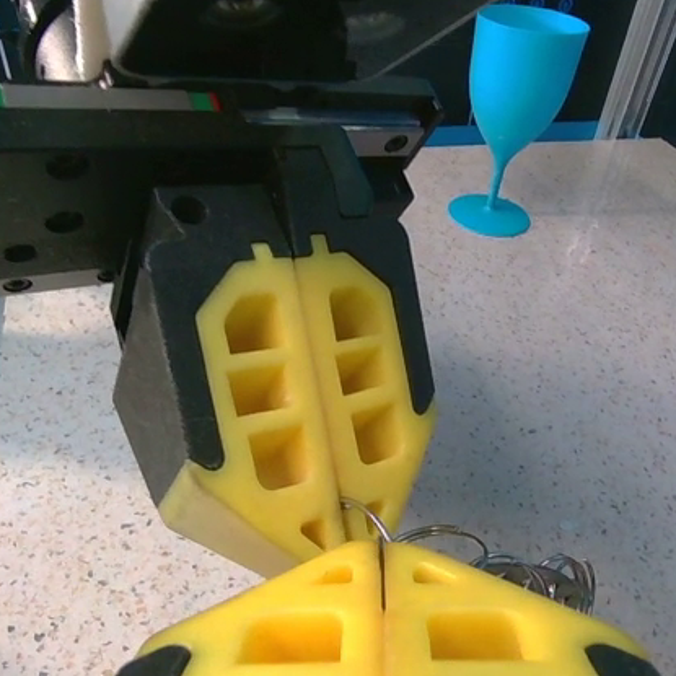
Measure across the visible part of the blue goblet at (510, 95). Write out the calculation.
Actual span ≈ 18.1 cm
Opposite edges: (470, 229), (537, 9)
Span in pixels = √((537 − 470)² + (229 − 9)²) = 230 px
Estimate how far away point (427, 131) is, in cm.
15.1
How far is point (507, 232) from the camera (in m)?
0.554
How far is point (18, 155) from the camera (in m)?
0.096
